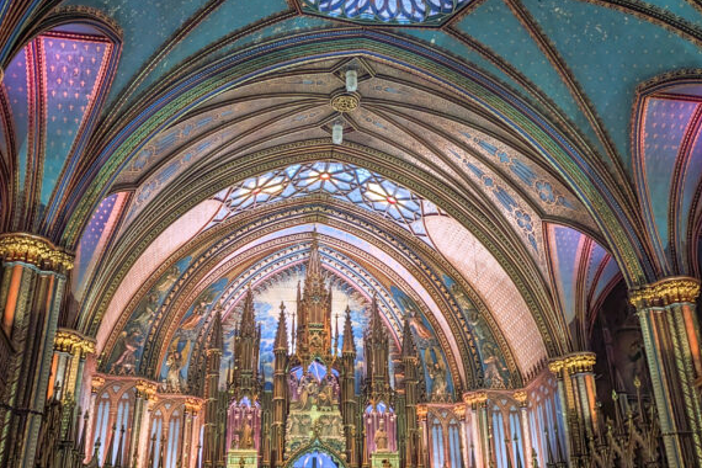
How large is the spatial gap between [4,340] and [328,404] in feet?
40.3

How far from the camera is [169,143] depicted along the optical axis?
19684 millimetres

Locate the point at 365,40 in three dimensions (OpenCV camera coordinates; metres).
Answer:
(0.33, -4.44, 18.67)

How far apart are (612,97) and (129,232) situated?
12.0 metres

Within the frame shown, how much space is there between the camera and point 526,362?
23782 mm

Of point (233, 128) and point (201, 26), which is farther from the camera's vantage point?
point (233, 128)

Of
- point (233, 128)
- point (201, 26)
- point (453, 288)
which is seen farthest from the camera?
point (453, 288)

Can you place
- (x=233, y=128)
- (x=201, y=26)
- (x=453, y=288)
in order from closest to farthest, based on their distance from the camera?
(x=201, y=26) < (x=233, y=128) < (x=453, y=288)

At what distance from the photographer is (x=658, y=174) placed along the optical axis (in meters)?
17.3

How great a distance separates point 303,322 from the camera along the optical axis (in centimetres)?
2498

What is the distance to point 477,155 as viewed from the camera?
69.6 ft

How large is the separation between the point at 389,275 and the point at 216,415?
7.38 meters

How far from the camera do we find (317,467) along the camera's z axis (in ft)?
76.0

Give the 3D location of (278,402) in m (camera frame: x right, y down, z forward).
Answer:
(-2.07, 4.83, 23.48)

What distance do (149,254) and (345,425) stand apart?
7440mm

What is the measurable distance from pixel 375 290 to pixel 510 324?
497 centimetres

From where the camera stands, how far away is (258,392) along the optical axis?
23923mm

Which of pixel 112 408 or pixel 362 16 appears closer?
pixel 362 16

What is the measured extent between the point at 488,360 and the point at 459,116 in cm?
811

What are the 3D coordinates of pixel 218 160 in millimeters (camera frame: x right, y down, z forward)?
(-3558, -1971, 21949)

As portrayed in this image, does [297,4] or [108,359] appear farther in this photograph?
[108,359]

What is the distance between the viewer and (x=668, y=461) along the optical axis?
15541 mm

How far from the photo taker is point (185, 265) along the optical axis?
81.2 feet
